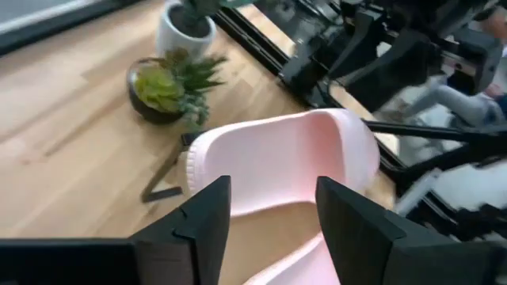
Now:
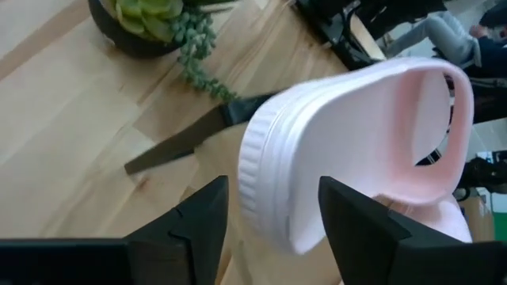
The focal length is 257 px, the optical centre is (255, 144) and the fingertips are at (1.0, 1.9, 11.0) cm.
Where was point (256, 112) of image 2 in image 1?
[193, 141]
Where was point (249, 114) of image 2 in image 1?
[190, 142]
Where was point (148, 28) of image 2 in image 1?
[161, 104]
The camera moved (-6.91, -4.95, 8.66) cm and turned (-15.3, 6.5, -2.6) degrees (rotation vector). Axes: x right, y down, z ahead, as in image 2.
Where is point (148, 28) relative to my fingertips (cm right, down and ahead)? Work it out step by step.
Same point in image 1: (161, 104)
Lens distortion: small
Corrected for the turn = (161, 104) rotated by (15.3, -6.5, 2.6) degrees = (120, 19)
Disparity in x = 120 - 148 = -28 px
Pixels from centre = 120 - 255 = -135 px
Depth = (focal length * move right - pixels from centre * move ahead) / disparity = (257 * (-6.91) - (-135) * 8.66) / (-28) = (-1775.87 - (-1169.1)) / (-28) = -606.77 / (-28) = 21.7 cm
Right of the camera = (x - centre x) * depth / focal length = (148 - 255) * 21.7 / 257 = -9.0 cm
Down from the camera = (y - centre y) * depth / focal length = (28 - 144) * 21.7 / 257 = -9.8 cm
Offset = (right, down, depth) - fingertips = (-9.0, -9.8, 21.7) - (1.0, 1.9, 11.0) = (-10.0, -11.7, 10.7) cm
Between the fingers? no
